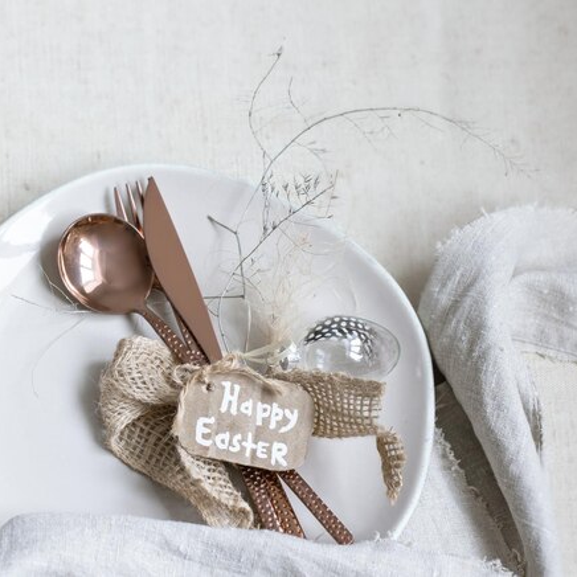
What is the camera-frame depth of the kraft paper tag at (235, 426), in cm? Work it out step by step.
Edges: (174, 420), (314, 420)
Physical size parallel to the image plane ≈ 8.7 cm
Size in the image = 314 - 174 = 140 px
Focal length ≈ 980 px
Depth = focal length × physical size / size in the image = 980 × 8.7 / 140 = 60.9 cm
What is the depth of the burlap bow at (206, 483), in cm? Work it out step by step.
Edges: (98, 414), (402, 472)
Physical size parallel to the image plane ≈ 19.2 cm
Size in the image = √((402 - 98)² + (472 - 414)²) = 309 px
Depth = focal length × physical size / size in the image = 980 × 19.2 / 309 = 60.9 cm
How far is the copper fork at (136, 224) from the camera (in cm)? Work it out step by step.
Edges: (115, 186), (182, 362)
Physical size parallel to the image plane ≈ 12.7 cm
Size in the image = √((182 - 115)² + (362 - 186)²) = 188 px
Depth = focal length × physical size / size in the image = 980 × 12.7 / 188 = 66.2 cm
